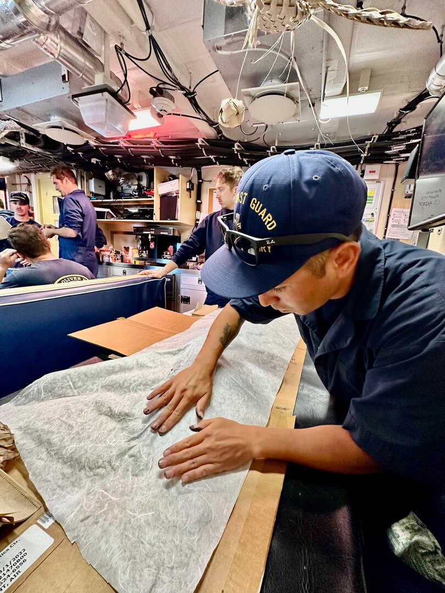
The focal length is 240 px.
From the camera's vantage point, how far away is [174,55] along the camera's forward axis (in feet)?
5.90

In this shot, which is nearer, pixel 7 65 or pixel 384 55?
pixel 384 55

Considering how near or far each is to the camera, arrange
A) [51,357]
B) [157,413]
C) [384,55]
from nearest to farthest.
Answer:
[157,413], [51,357], [384,55]

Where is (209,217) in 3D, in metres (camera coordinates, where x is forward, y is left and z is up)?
(2.02, 0.11, 0.67)

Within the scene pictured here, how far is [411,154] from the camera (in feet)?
6.10

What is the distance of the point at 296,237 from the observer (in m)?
0.45

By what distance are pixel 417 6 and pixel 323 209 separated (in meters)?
1.87

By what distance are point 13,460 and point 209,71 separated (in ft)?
8.77

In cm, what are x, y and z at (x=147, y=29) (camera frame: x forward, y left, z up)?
(137, 43, 153)

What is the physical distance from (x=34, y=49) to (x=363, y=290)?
3.02m

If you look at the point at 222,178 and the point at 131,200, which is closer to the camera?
the point at 222,178

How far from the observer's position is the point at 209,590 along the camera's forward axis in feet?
1.16

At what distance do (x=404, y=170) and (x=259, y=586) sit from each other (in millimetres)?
3759

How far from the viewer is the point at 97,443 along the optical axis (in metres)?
0.53

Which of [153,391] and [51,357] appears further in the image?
[51,357]

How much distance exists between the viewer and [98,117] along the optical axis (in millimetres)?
2000

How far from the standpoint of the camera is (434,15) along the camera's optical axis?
1353 mm

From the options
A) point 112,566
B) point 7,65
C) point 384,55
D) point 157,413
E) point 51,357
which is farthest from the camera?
point 7,65

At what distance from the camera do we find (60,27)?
1456 mm

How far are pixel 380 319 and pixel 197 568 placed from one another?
524 millimetres

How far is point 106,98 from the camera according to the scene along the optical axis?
6.09 ft

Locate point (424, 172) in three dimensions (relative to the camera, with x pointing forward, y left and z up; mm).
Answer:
(1526, -1292, 791)

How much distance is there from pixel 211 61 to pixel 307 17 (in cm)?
145
